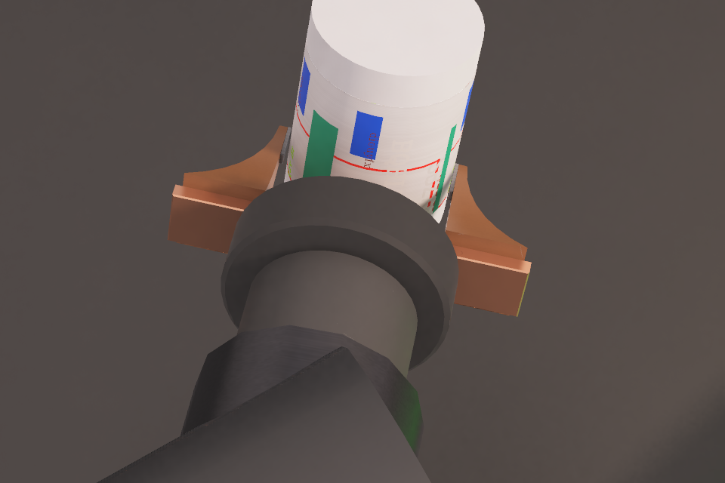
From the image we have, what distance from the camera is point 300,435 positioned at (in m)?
0.716

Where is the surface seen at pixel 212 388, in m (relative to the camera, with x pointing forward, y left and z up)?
(0.769, 0.049, -0.048)

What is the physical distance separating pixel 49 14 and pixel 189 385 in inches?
8.26

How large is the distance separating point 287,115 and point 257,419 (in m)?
0.504

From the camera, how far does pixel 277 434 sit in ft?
2.355

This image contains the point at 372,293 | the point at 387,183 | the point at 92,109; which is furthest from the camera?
the point at 92,109

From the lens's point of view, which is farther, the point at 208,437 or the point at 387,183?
the point at 387,183

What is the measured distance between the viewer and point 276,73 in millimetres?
1222

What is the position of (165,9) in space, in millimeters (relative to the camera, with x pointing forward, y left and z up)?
(1231, 103, 121)

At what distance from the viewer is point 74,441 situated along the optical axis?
118.3 centimetres

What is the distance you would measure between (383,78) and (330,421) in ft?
0.515

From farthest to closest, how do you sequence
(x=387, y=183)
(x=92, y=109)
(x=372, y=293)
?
(x=92, y=109)
(x=387, y=183)
(x=372, y=293)

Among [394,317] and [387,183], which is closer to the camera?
[394,317]

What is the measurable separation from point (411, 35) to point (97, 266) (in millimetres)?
403

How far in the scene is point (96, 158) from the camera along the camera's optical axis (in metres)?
1.214

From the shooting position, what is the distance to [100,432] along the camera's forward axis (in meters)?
1.184

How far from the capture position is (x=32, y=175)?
121.3 centimetres

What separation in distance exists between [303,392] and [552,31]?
1.742ft

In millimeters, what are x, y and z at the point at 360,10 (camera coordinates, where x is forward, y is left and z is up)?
(845, 1, 83)

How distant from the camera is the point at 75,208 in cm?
120.9

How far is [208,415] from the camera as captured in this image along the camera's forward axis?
758 mm

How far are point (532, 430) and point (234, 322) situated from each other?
0.363 metres

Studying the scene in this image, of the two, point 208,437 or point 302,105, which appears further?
point 302,105
